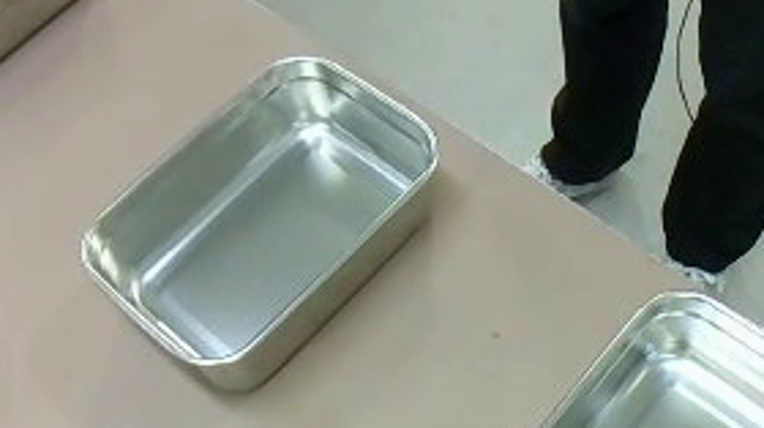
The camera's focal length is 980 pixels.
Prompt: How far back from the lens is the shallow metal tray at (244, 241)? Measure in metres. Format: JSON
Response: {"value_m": 0.566}

